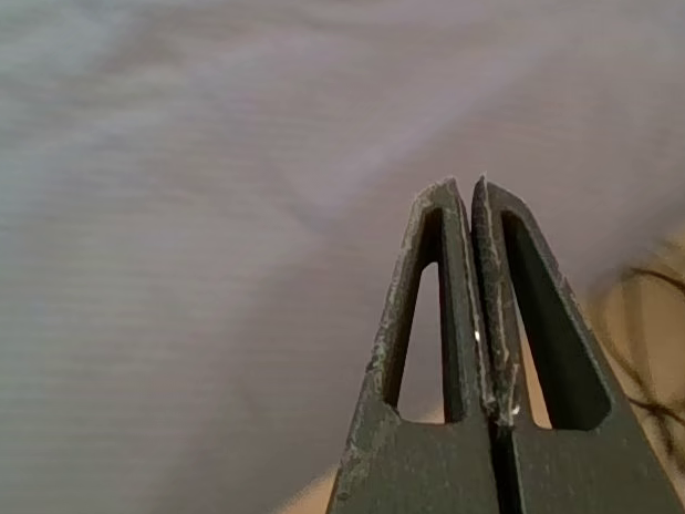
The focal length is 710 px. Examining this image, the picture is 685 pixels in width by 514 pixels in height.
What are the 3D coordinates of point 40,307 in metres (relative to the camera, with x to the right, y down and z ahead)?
(-0.143, 0.023, 0.355)

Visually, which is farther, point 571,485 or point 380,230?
point 380,230

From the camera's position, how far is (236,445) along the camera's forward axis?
34.5 centimetres

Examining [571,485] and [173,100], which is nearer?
[571,485]

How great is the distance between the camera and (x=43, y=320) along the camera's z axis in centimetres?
35.3

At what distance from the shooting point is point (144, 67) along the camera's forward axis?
1.325 feet

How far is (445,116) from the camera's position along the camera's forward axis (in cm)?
40.8

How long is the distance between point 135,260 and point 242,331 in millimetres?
65

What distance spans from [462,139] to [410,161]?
0.035 meters

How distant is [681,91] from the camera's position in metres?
0.428

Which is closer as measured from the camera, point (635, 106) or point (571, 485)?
point (571, 485)

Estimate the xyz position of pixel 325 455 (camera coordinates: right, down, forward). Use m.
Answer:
(-0.007, 0.096, 0.355)

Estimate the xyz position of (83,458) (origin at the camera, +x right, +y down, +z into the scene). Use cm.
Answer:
(-11.5, 8.9, 33.5)

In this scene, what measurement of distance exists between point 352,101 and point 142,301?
15.8 centimetres

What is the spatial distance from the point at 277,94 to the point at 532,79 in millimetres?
155

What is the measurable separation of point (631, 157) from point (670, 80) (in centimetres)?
6.2

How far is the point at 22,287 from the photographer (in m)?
0.358

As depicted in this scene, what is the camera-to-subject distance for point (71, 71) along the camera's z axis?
0.402 meters

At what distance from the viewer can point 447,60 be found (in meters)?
0.421

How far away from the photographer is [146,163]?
0.384 metres

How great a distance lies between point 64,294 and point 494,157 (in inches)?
9.35
